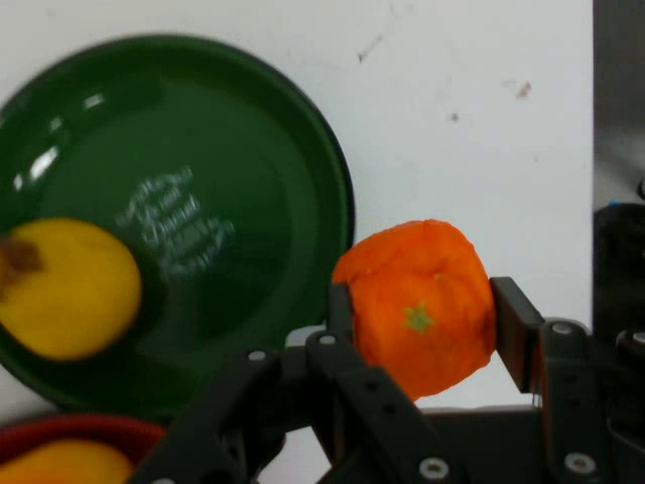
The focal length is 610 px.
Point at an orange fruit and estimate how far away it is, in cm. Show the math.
Position in the image: (422, 303)
Edge pixels: (391, 228), (450, 387)
Size in the image = √((450 − 391)² + (387 − 228)²) = 170 px
Real size ≈ 5.5 cm
Depth = focal length × real size ÷ size in the image = 610 × 5.5 ÷ 170 = 19.7 cm
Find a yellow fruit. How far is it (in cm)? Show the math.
Position in the image: (67, 287)
Edge pixels: (71, 220), (71, 360)
Size in the image = 360 − 220 = 140 px
Real size ≈ 7.6 cm
Depth = focal length × real size ÷ size in the image = 610 × 7.6 ÷ 140 = 33.1 cm
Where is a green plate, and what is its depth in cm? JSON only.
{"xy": [252, 150], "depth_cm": 38.7}
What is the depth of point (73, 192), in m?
0.383
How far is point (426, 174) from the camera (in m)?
0.392
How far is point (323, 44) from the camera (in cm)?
40.6
